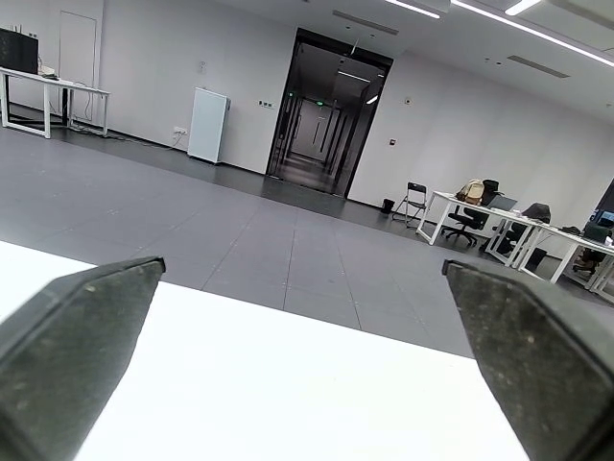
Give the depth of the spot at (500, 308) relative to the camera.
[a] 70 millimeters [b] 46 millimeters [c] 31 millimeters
a
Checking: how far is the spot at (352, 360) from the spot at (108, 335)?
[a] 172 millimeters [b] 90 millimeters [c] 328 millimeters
c
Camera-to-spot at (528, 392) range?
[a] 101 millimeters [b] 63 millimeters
b
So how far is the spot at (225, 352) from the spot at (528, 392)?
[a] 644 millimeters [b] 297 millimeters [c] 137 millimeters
b
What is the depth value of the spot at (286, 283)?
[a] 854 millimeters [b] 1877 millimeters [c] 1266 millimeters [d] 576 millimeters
b
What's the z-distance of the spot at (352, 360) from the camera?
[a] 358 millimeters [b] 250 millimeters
a
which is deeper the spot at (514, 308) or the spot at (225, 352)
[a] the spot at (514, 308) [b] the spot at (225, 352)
b
